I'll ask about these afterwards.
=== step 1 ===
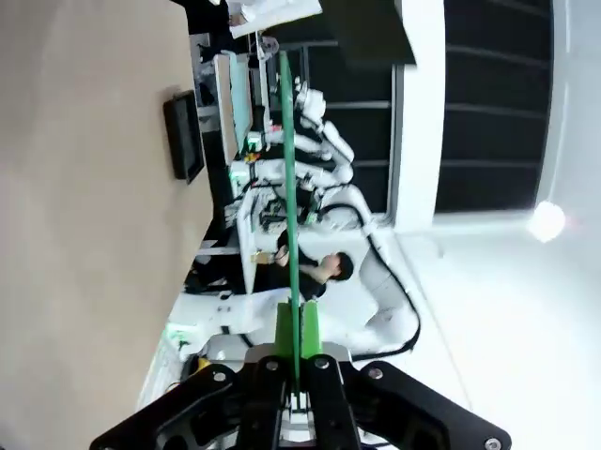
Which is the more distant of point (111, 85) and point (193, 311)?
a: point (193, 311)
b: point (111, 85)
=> a: point (193, 311)
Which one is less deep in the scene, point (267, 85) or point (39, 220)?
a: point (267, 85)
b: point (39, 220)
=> b: point (39, 220)
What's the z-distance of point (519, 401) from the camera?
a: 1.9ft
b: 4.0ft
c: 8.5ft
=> c: 8.5ft
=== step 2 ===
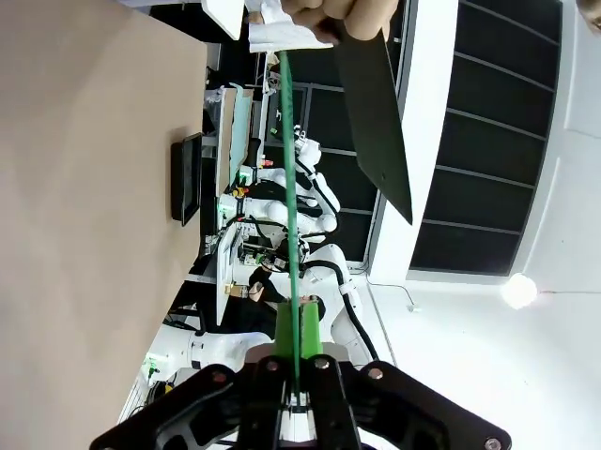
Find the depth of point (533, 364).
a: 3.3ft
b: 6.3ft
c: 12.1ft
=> c: 12.1ft
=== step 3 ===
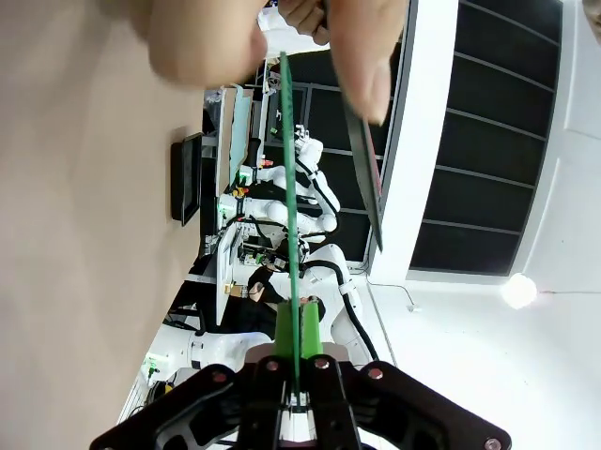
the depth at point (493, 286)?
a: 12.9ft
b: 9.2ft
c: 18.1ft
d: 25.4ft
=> c: 18.1ft
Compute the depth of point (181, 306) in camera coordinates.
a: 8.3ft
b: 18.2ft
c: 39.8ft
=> a: 8.3ft
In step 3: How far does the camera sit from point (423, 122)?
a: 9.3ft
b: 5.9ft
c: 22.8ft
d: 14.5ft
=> d: 14.5ft
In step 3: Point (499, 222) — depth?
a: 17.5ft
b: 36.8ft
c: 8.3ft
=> a: 17.5ft
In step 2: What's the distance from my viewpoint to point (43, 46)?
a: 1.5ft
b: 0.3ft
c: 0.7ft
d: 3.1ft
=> c: 0.7ft
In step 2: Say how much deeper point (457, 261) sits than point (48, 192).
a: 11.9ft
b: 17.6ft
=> b: 17.6ft
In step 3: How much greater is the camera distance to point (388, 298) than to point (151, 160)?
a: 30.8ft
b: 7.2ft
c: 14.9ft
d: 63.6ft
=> c: 14.9ft
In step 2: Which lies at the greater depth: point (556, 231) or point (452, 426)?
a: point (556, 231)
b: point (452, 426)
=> a: point (556, 231)
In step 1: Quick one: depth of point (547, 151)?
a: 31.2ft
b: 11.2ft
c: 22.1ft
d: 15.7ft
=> d: 15.7ft
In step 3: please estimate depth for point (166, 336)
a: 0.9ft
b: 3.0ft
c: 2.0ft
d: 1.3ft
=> b: 3.0ft
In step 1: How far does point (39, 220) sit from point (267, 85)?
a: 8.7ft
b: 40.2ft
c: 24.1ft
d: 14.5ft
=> d: 14.5ft
